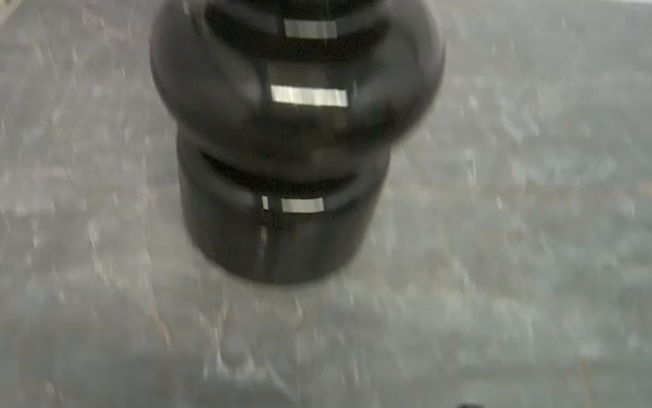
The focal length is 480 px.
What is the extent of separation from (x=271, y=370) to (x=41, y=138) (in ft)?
0.574

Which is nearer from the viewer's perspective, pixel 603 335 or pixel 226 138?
pixel 226 138

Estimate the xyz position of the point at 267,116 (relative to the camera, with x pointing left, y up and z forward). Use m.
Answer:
(0.019, 0.026, 0.151)

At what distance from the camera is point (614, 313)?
23.9cm

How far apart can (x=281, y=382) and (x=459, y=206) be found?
0.409 feet

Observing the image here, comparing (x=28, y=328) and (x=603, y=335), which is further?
(x=603, y=335)

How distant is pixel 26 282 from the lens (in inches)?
7.58

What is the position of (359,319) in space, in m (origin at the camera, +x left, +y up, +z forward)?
(-0.011, -0.044, 0.215)

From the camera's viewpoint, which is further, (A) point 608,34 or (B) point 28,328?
(A) point 608,34

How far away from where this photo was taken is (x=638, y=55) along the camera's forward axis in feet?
1.221

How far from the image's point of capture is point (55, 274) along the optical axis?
19.8 cm

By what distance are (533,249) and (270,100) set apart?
0.157 m

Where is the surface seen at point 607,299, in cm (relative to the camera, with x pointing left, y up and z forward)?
(-11.3, -3.6, 24.3)

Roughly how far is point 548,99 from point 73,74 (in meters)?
0.295

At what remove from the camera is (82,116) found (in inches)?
10.18

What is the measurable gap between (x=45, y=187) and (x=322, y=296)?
0.148 m

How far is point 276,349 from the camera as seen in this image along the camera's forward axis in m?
0.199

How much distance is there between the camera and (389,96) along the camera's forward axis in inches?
6.31

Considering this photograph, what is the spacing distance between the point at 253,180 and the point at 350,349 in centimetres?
7.6

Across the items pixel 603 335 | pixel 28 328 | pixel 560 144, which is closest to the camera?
pixel 28 328

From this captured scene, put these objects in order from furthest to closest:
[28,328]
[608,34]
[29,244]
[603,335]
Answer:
[608,34] → [603,335] → [29,244] → [28,328]

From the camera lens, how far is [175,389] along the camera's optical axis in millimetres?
181

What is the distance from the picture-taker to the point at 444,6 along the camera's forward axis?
0.389m
